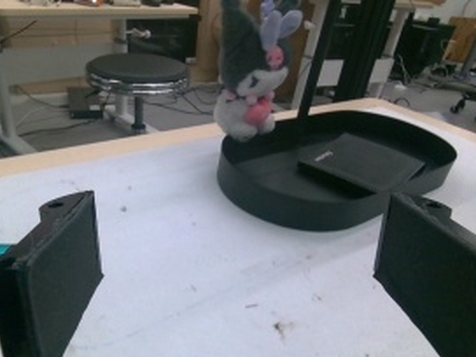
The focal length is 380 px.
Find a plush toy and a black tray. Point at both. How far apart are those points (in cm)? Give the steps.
Plush toy: at (254, 46), depth ~ 32.5 cm
Black tray: at (301, 202), depth ~ 29.7 cm
Gap in the image plane ~ 13.8 cm
Depth gap = 32.5 - 29.7 = 2.8 cm
Distance = sqrt(gap in the image plane**2 + depth gap**2) = sqrt(13.8**2 + 2.8**2) = 14.1 cm
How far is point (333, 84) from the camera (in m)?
2.351
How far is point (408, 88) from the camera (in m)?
3.555
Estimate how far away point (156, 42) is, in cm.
260.2
